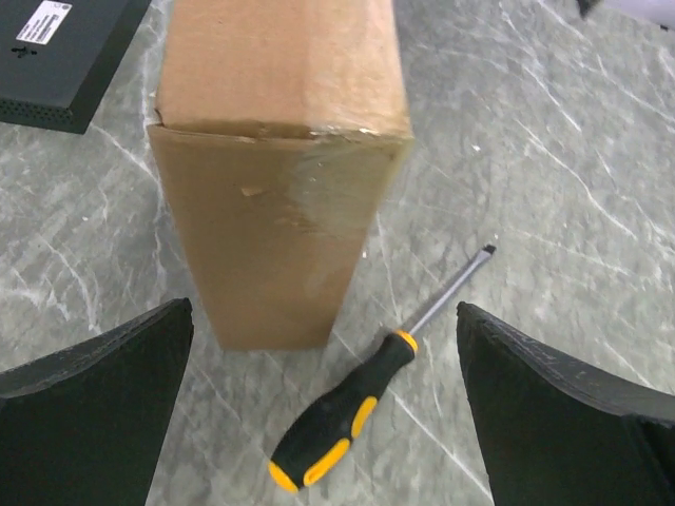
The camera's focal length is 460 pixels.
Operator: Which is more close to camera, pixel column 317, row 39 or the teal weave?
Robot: no teal weave visible
Operator: Locate a screwdriver and estimate the distance from the camera (cm).
Robot: column 349, row 422, 22.6 centimetres
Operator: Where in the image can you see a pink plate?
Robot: can't see any pink plate
Operator: Please determine whether pixel column 120, row 202 is closer to the camera than pixel column 113, row 59. Yes or no?
Robot: yes
Operator: Can the camera see the small black box right now? Yes or no?
Robot: yes
Operator: Tell me the distance between the camera and pixel column 218, row 57. In cm, please.
Robot: 11.5 centimetres
